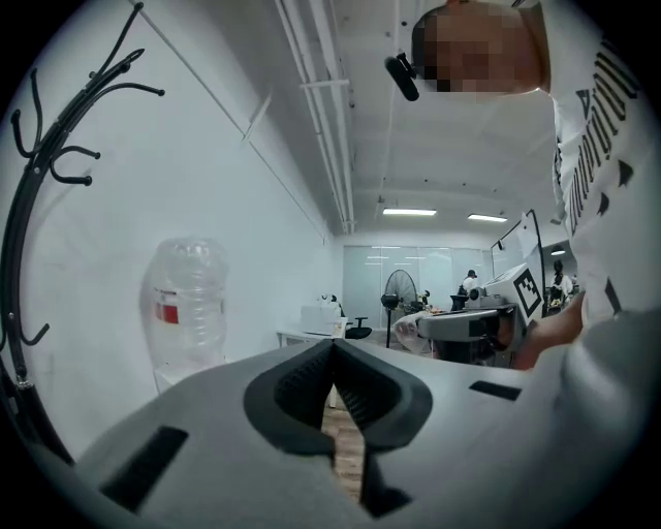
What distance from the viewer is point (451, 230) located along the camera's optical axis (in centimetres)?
412.5

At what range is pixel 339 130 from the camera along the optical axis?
1.364 m

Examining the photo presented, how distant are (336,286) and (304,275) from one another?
94.24 inches

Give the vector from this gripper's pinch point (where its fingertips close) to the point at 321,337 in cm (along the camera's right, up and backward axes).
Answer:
(-8.9, -63.0, -121.2)

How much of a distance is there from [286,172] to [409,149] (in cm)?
264.6

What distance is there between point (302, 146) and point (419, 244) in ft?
13.255

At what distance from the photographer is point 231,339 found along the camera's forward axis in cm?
81.5

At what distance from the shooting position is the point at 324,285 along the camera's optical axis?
137.70 inches

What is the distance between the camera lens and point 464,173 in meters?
2.791

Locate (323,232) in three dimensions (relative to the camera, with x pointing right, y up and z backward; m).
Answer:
(-0.155, 0.643, -3.433)

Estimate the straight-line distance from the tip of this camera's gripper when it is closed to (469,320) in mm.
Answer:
150

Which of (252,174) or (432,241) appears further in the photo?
(432,241)

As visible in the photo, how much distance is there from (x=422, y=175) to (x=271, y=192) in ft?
12.324

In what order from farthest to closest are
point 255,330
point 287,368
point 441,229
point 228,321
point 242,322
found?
point 441,229 > point 255,330 > point 242,322 > point 228,321 > point 287,368

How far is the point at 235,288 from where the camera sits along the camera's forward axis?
891 mm

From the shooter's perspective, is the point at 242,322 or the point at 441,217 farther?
the point at 441,217

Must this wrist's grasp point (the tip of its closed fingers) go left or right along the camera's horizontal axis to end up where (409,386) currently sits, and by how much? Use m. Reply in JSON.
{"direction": "right", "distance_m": 0.022}

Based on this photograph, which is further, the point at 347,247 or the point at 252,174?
the point at 347,247

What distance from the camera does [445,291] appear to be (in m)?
3.823

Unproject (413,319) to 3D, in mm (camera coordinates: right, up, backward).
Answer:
(108, -76, -182)

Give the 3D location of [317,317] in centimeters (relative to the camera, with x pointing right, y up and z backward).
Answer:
(-11.9, -50.9, -136.5)

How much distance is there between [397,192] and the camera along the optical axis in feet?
12.120

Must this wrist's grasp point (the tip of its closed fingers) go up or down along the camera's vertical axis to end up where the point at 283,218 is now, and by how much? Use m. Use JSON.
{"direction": "up", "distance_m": 0.501}

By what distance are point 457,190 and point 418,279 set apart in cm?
271.2

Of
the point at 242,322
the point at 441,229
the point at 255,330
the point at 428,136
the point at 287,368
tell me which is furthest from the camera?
the point at 441,229

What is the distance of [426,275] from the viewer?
4055mm

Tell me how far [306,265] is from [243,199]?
4.757 ft
